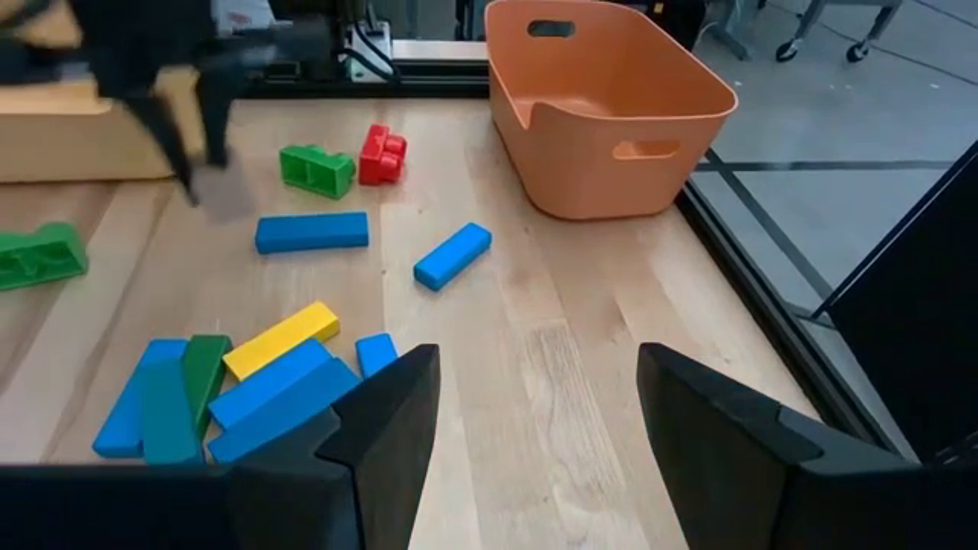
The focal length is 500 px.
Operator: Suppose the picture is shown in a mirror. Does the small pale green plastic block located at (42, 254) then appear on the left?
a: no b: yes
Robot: a
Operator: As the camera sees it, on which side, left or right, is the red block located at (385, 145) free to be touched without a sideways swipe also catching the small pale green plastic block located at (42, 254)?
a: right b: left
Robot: a
